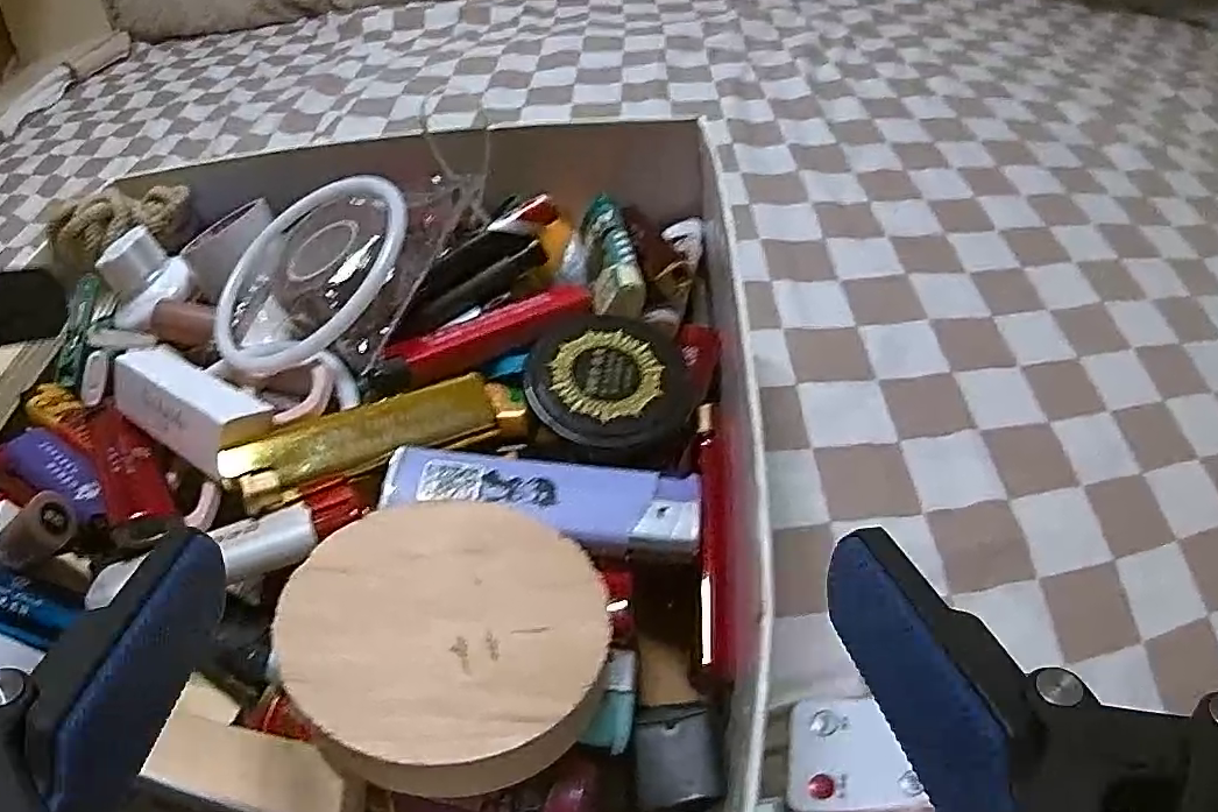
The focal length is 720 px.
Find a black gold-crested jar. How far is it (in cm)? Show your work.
Position in the image: (611, 383)
Endpoints: (523, 386), (692, 386)
Size in the image = 692 − 523 = 169 px
Actual size ≈ 4.7 cm
Depth = focal length × actual size / size in the image = 720 × 4.7 / 169 = 20.0 cm
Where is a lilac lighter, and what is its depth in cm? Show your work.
Position in the image: (536, 494)
Endpoints: (381, 488), (699, 520)
Size in the image = √((699 − 381)² + (520 − 488)²) = 320 px
Actual size ≈ 7.8 cm
Depth = focal length × actual size / size in the image = 720 × 7.8 / 320 = 17.6 cm
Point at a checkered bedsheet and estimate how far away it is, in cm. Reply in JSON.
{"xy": [1048, 284], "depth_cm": 32.7}
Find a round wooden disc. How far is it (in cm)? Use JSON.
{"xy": [443, 645], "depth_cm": 12.5}
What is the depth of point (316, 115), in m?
0.620
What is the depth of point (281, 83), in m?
0.712
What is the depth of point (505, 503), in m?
0.167
